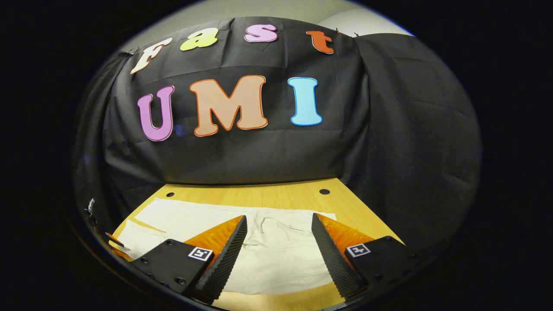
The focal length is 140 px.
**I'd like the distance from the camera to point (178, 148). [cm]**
Looks like 61.5cm.

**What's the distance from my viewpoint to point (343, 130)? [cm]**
About 70.4cm from the camera.

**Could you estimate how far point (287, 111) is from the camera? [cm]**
About 65.1cm.

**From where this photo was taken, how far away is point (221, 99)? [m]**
Looks like 0.579m.

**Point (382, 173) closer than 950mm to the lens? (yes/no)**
yes

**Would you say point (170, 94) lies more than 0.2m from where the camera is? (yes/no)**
yes

